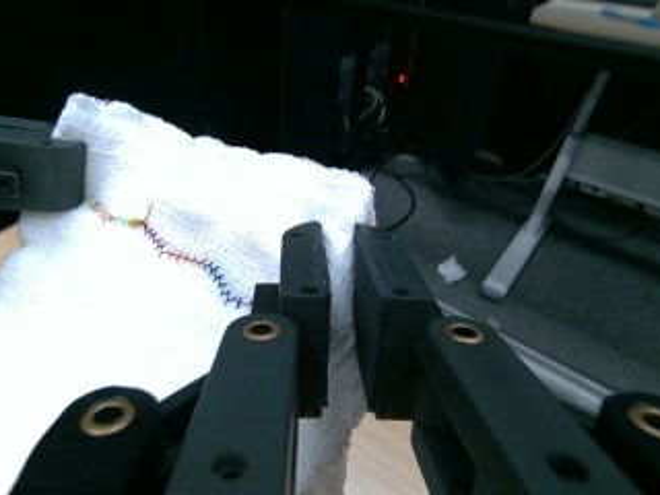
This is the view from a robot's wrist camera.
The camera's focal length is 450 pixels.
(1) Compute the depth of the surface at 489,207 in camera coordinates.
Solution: 5.5 feet
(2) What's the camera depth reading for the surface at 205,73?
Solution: 4.4 feet
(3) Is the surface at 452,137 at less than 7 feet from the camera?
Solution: yes
